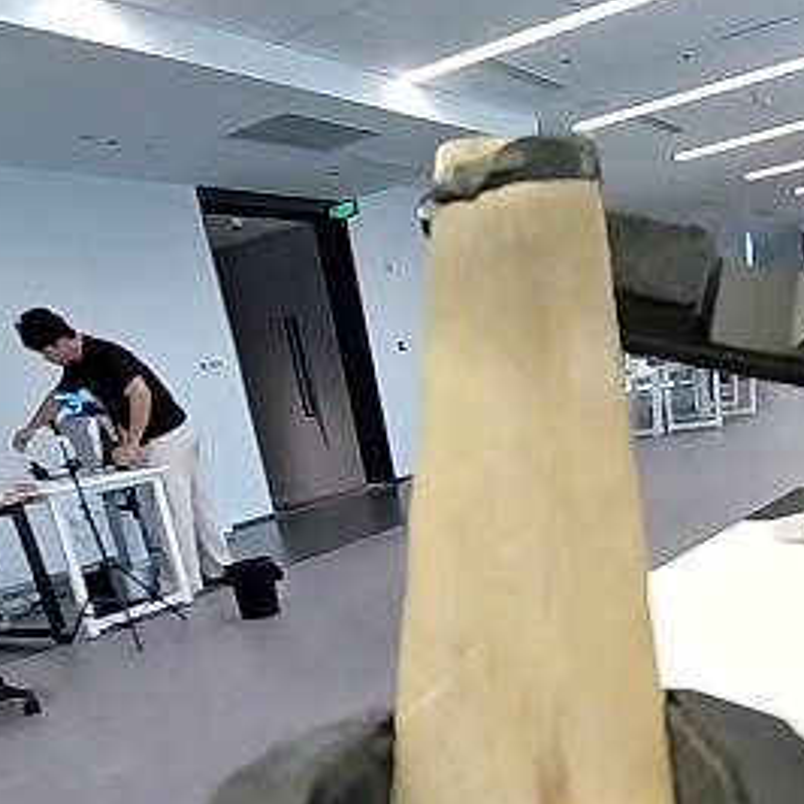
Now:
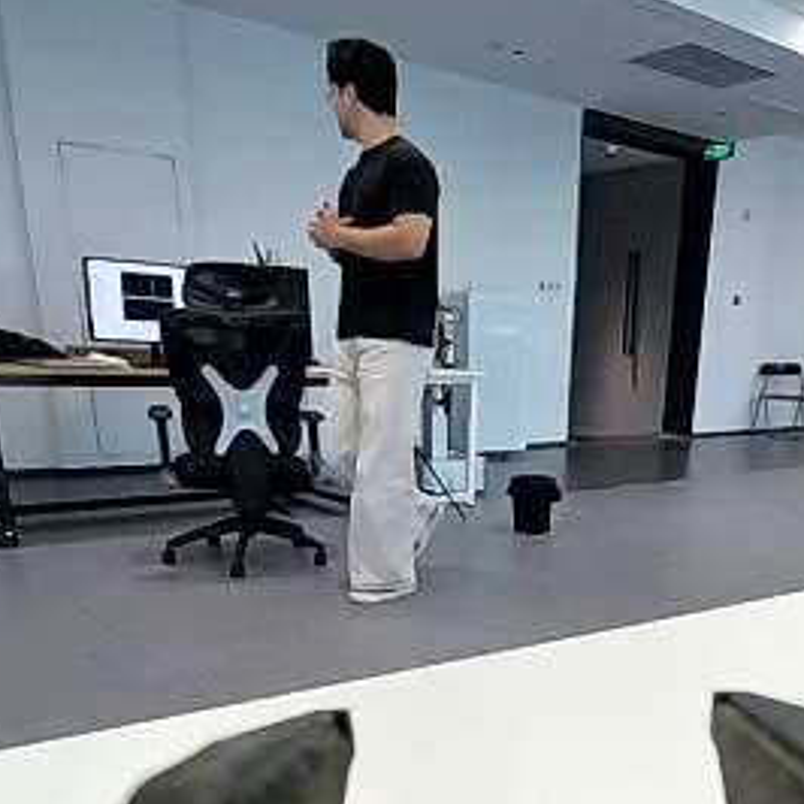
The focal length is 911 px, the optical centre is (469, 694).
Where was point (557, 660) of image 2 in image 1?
out of view
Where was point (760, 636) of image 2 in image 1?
hidden
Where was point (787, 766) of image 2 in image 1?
on the gripper
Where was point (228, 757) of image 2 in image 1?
on the gripper
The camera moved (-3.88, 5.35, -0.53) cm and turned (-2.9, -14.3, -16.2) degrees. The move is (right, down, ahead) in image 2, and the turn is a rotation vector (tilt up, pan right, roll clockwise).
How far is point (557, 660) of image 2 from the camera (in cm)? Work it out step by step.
Same point in image 1: out of view, so can't triangulate
Depth ≈ 56.4 cm
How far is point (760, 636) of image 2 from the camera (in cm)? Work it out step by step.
Same point in image 1: hidden, so can't triangulate
Depth ≈ 62.8 cm
